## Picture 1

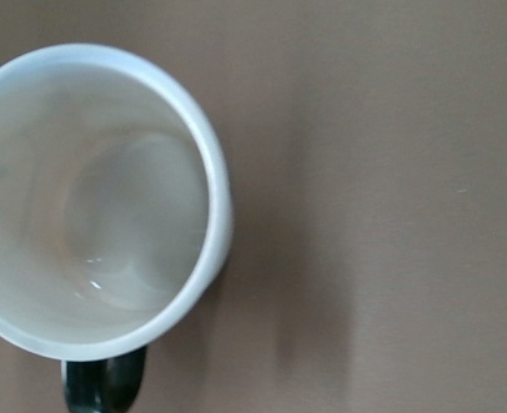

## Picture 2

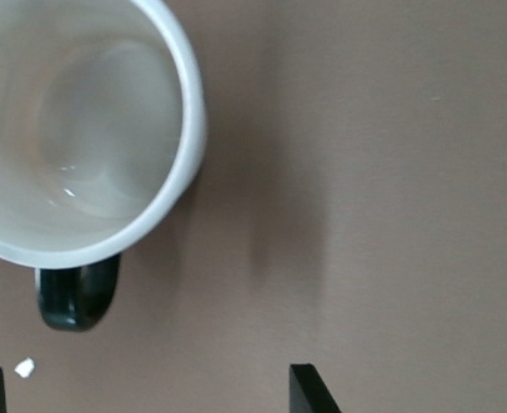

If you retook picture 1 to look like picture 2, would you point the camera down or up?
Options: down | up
down
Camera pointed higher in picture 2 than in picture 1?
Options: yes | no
no
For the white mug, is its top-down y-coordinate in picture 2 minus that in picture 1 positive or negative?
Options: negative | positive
negative
